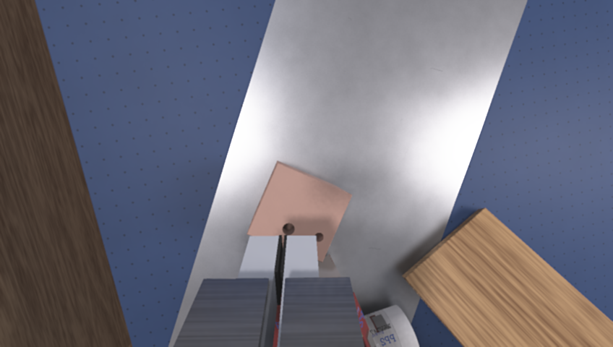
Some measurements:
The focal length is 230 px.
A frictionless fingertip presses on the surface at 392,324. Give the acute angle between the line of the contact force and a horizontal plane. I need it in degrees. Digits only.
28
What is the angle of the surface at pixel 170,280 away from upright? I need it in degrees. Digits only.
90
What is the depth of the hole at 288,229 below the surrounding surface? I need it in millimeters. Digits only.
12
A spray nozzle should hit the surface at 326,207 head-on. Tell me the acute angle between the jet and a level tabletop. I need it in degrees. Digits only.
90
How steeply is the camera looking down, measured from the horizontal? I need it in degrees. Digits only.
81
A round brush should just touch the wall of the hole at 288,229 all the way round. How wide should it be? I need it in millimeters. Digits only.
9
